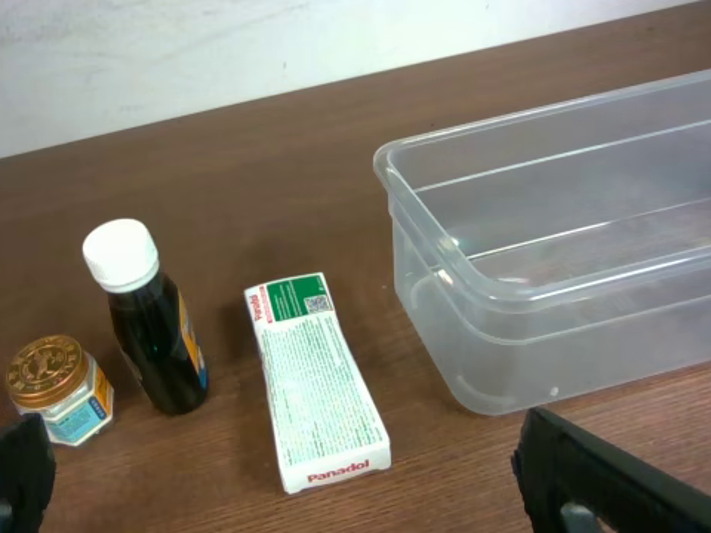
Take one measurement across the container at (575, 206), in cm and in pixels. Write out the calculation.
Real span ≈ 15.6 cm
Edge pixels: (562, 104), (625, 381)
Span in the image = sqrt((625 - 562)^2 + (381 - 104)^2) = 284 px
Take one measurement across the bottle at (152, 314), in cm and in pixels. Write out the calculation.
Real span ≈ 3.4 cm
Edge pixels: (115, 330), (182, 303)
Span in the image = sqrt((182 - 115)^2 + (330 - 303)^2) = 72 px
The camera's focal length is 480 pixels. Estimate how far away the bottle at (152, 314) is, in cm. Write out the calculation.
Depth = focal length * real span / span in the image = 480 * 3.4 / 72 = 22.7 cm
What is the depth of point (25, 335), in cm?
33.5
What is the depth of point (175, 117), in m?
0.589
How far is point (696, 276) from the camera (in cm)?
19.6
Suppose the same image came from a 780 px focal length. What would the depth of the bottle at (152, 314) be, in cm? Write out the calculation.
Depth = focal length * real span / span in the image = 780 * 3.4 / 72 = 36.8 cm
